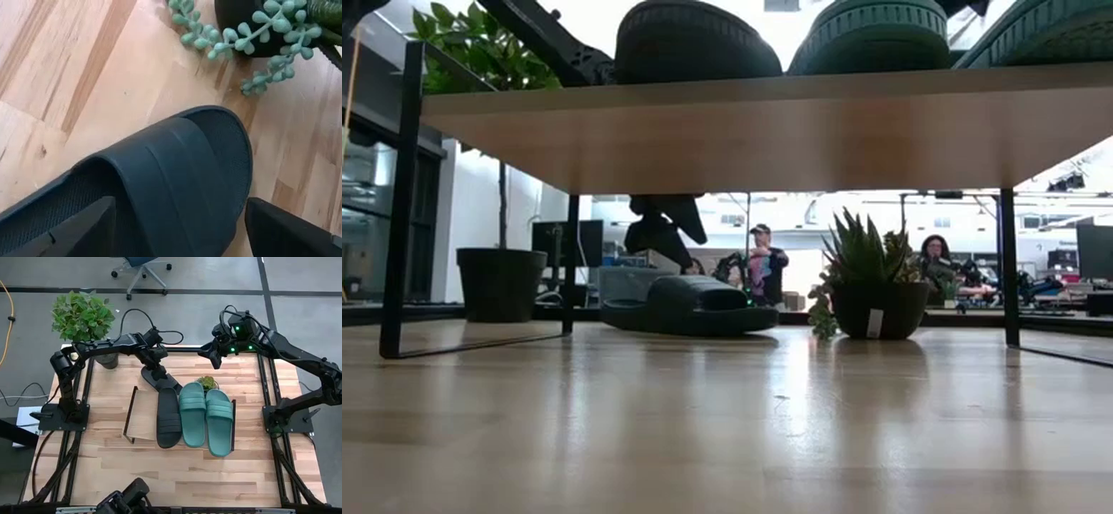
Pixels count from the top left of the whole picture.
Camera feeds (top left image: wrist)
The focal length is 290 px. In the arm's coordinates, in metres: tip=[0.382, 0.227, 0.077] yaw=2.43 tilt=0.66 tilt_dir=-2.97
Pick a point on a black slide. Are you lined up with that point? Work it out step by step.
Black slide: pixel (167, 192)
Spot straight below the gripper: (146, 209)
Offset right in the picture: about 0.013 m
Offset up in the picture: about 0.009 m
Picture right, in the arm's axes = (cos(yaw), sin(yaw)) = (cos(2.43), sin(2.43)) = (-0.757, 0.653)
Picture up, in the arm's axes = (-sin(yaw), cos(yaw)) = (-0.653, -0.757)
Move = offset right * picture right + offset up * picture up = 0.013 * (-0.757, 0.653) + 0.009 * (-0.653, -0.757) = (-0.016, 0.002) m
New position = tip + move = (0.382, 0.227) + (-0.016, 0.002) = (0.366, 0.229) m
Length of the move = sqrt((-0.016)^2 + 0.002^2) = 0.016 m
Lined up (within 0.02 m)? 0.016 < 0.02, so yes
